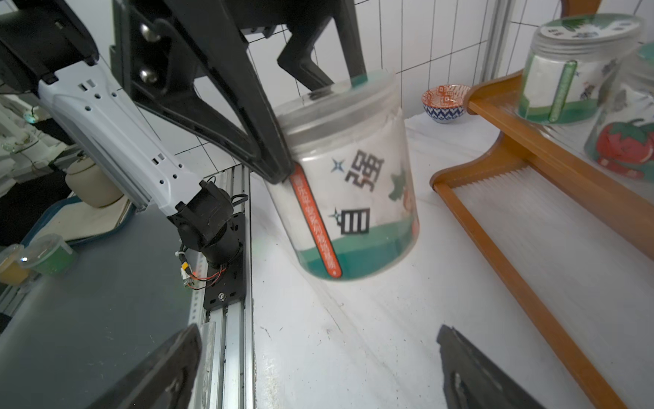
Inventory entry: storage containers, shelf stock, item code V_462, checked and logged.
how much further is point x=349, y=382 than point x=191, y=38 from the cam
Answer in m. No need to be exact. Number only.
0.23
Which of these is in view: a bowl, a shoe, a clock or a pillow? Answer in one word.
Bowl
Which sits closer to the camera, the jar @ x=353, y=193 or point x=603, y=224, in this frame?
jar @ x=353, y=193
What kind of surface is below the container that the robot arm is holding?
It is a smooth white countertop or tabletop.
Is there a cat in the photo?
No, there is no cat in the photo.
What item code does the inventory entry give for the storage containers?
The item code given is V_462.
